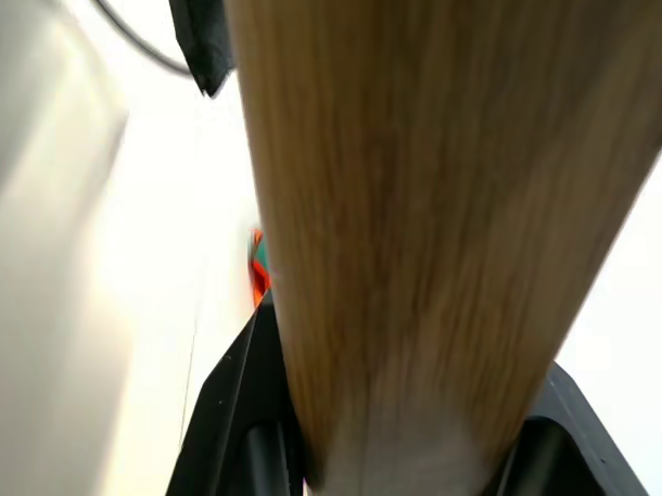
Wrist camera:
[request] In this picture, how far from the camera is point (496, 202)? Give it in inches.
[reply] Around 2.4 inches.
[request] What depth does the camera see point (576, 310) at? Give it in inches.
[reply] Its depth is about 2.7 inches.
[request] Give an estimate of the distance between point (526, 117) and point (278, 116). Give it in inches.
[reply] roughly 1.3 inches
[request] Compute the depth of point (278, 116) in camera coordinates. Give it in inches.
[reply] About 2.4 inches.
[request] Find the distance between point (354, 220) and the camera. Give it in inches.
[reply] Roughly 2.5 inches from the viewpoint.
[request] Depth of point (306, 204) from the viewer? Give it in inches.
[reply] That's 2.6 inches.
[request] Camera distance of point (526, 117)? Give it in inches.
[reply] Looks like 2.1 inches.
